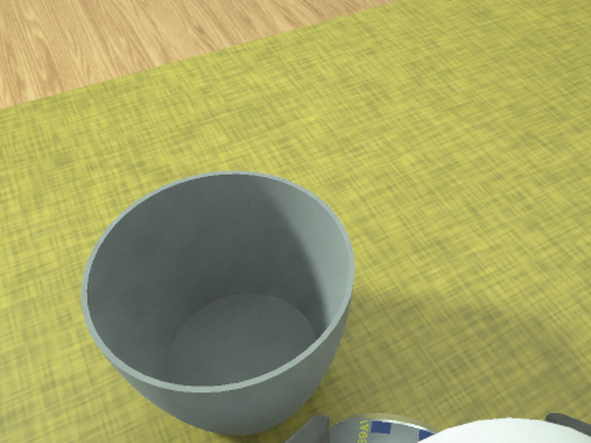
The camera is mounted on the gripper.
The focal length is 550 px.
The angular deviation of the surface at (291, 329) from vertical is 90 degrees.
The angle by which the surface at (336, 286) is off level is 82 degrees.
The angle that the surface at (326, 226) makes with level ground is 87 degrees.
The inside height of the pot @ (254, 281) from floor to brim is 0.080 meters.
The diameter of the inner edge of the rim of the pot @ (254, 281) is 0.102 meters.
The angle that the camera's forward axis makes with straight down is 40 degrees.
